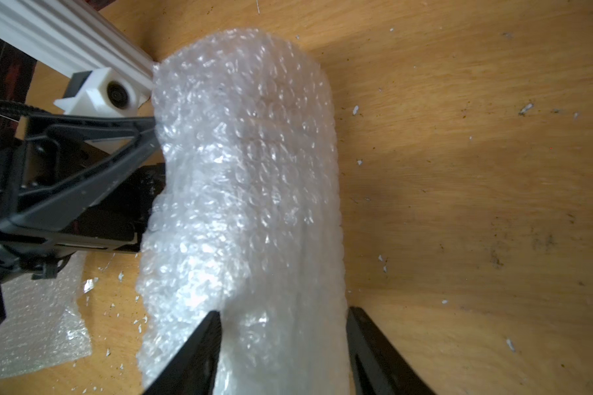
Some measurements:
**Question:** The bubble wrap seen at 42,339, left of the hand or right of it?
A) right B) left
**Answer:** B

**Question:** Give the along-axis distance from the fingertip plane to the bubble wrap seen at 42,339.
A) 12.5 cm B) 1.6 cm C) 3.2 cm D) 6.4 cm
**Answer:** A

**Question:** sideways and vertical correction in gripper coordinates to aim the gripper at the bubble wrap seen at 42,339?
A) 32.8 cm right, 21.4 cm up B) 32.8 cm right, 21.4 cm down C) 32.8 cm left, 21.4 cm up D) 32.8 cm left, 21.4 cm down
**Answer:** D

